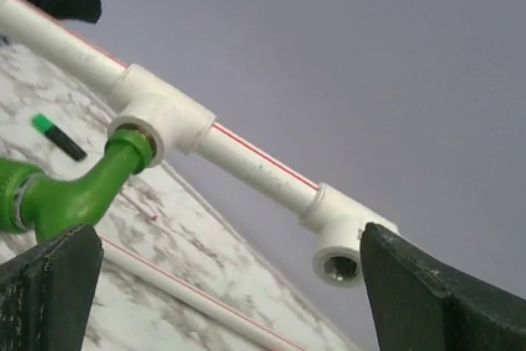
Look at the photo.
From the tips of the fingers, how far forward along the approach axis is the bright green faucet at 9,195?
5.9 centimeters

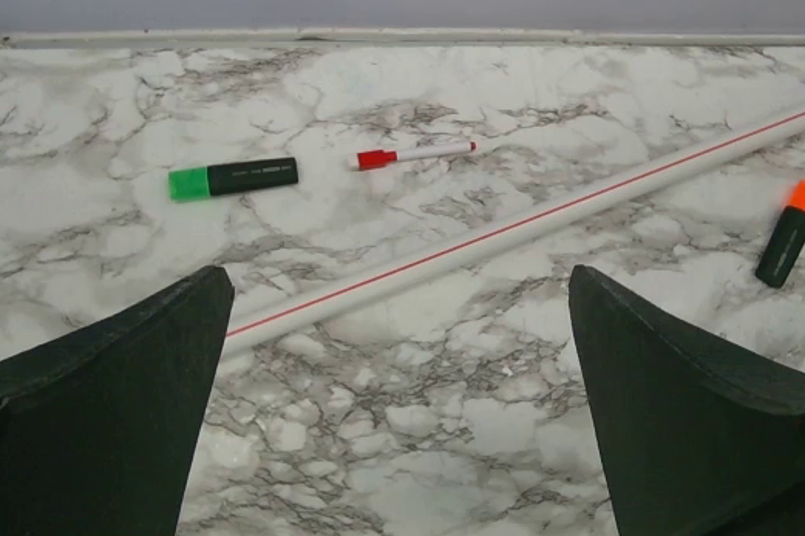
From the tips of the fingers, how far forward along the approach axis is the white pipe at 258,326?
14.8 centimeters

